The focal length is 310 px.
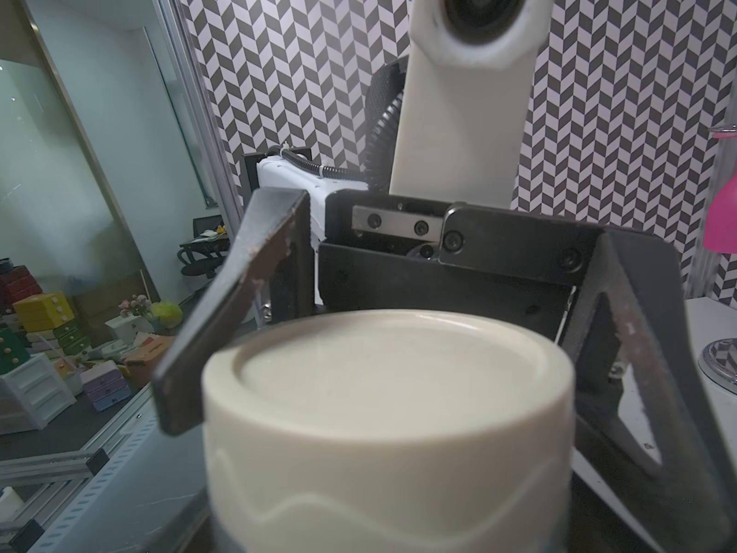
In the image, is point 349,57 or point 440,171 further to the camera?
point 349,57

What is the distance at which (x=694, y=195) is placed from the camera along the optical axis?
2.064 feet

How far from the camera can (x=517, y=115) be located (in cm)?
11.1

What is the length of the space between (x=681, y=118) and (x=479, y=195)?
2.471 ft

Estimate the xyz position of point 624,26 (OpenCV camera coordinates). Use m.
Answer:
(0.441, -0.403, 0.543)

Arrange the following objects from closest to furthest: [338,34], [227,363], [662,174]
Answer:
[227,363] → [338,34] → [662,174]

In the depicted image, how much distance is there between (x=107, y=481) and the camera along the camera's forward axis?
0.471m

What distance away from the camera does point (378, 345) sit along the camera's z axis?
6.8 centimetres

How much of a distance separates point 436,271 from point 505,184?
1.64 inches

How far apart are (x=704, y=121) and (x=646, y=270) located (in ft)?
2.623

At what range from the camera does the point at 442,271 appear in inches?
4.88

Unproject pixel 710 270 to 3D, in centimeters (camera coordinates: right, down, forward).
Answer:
(73.8, -1.2, 65.9)

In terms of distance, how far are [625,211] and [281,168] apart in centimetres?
69.5

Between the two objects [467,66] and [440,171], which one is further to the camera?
[440,171]

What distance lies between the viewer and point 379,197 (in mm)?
132

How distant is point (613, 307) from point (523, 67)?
75 mm

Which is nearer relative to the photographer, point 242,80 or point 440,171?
point 440,171

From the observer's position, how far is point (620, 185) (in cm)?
62.7

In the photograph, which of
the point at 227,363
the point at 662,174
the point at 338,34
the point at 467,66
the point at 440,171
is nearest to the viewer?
the point at 227,363

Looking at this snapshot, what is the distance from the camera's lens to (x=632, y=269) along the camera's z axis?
0.277ft

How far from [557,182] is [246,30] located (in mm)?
641

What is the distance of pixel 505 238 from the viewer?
0.364 ft

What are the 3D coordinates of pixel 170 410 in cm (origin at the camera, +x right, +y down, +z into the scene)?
(-4.0, 2.6, 6.3)
